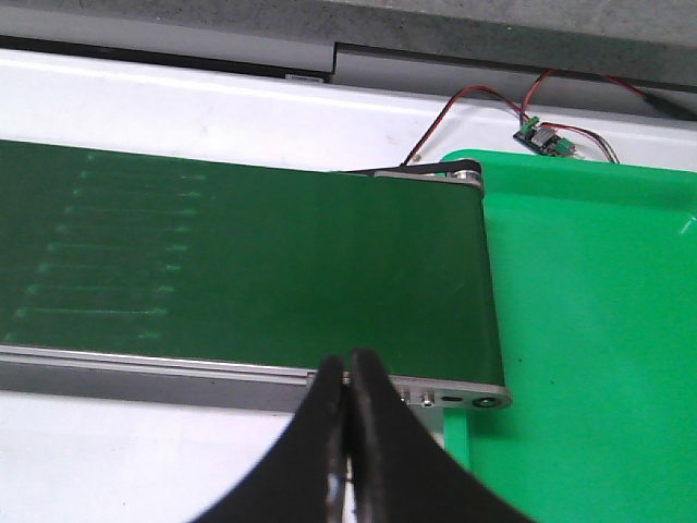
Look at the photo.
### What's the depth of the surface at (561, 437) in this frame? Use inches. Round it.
14 inches

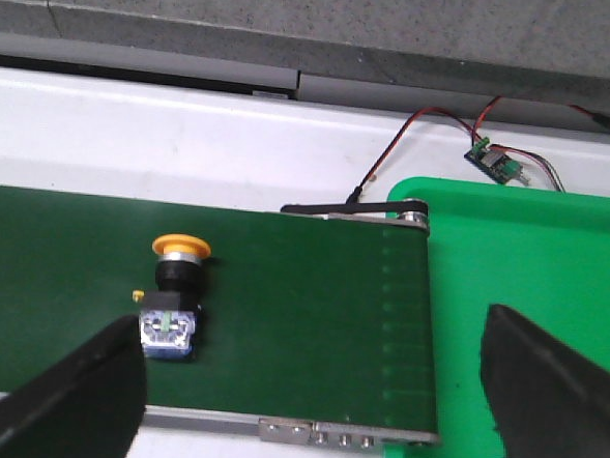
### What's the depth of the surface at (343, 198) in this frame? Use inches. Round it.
19 inches

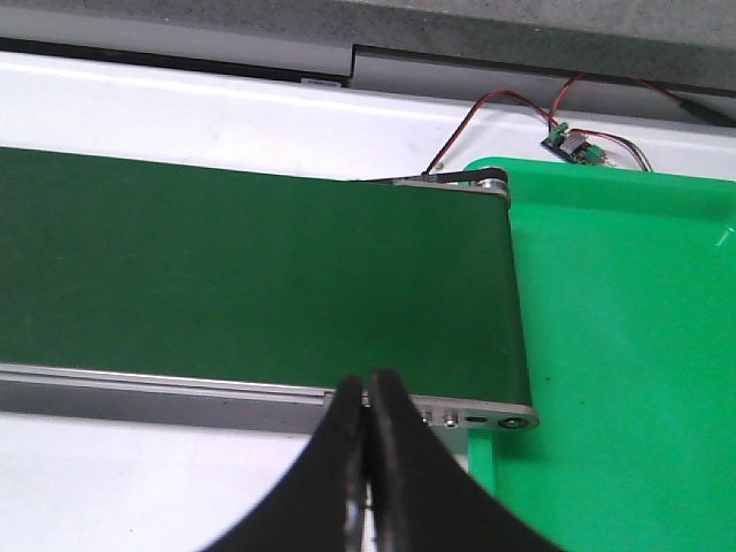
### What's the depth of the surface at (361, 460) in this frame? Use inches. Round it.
3 inches

